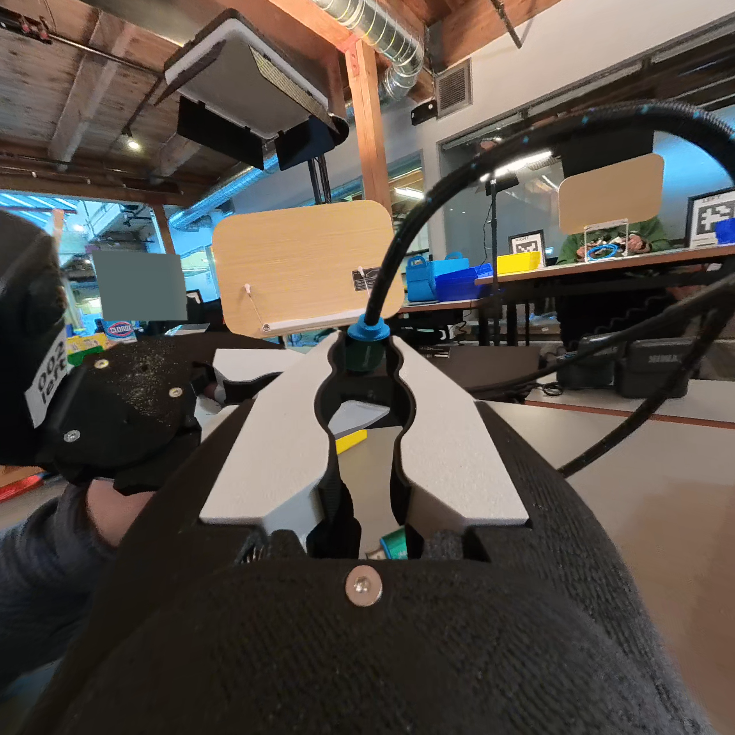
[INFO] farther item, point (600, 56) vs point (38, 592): point (600, 56)
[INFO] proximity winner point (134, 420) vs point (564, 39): point (134, 420)
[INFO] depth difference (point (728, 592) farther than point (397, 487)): 119mm
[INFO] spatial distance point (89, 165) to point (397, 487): 6977mm
